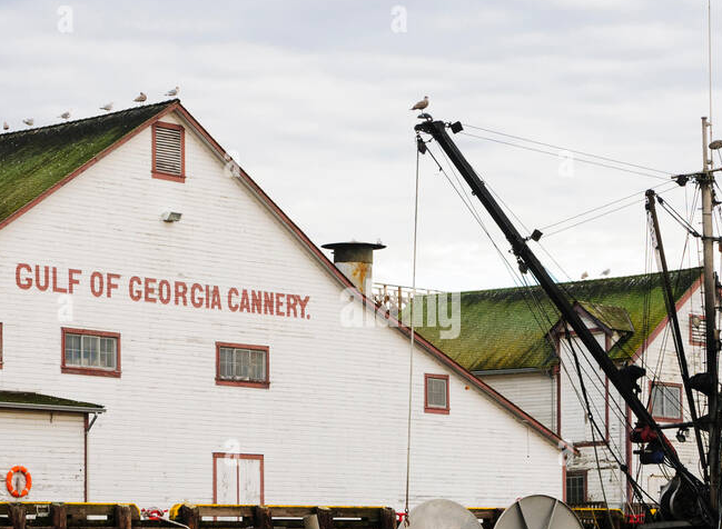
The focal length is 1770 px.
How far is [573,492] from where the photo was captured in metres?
55.8

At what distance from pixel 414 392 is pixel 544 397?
47.4 ft

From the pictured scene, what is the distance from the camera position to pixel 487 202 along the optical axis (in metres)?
33.1

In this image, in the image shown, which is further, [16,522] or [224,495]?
[224,495]

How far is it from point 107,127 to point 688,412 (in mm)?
24066

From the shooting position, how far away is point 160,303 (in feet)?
128

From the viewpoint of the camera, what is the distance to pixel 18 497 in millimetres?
32899

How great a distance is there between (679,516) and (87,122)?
1758 centimetres

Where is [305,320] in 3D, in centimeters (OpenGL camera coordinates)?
(-131, -133, -4172)

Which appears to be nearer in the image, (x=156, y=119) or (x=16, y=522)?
(x=16, y=522)

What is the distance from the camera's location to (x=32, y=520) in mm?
29361

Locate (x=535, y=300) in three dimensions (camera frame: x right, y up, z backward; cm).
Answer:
(526, -109, -5307)

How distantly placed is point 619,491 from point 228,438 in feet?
60.8

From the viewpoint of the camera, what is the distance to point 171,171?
131 ft

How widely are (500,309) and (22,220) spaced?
27.7 metres

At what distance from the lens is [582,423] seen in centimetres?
5669

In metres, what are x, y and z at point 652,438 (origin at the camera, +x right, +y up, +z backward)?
(5.47, -3.26, -32.91)

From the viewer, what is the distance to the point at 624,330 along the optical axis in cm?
5617

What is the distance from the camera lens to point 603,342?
184 ft

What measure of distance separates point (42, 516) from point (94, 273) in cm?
960
